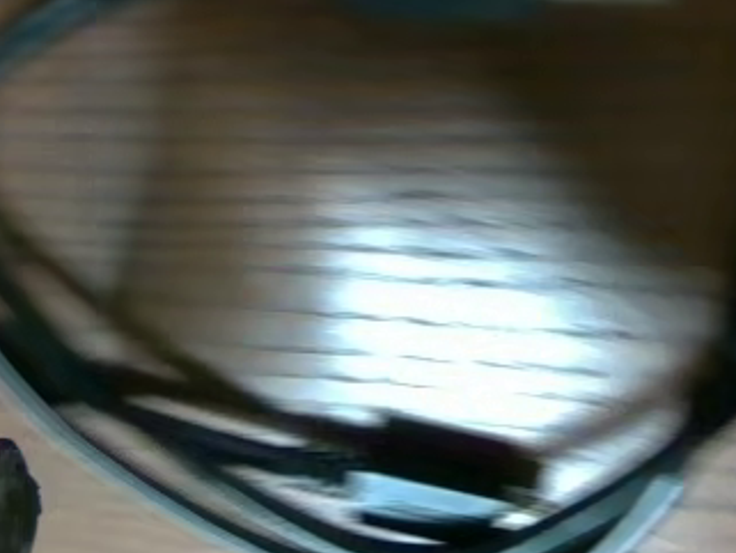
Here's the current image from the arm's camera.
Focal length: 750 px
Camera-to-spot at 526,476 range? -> 10.5 centimeters
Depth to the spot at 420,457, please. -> 10.8 centimeters
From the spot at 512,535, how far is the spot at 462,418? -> 2.2 centimeters
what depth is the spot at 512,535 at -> 11.1 centimeters
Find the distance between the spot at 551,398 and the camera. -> 9.9 centimeters
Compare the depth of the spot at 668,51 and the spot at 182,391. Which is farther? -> the spot at 182,391
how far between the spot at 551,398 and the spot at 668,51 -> 4.6 centimeters
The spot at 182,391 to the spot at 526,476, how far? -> 5.1 centimeters
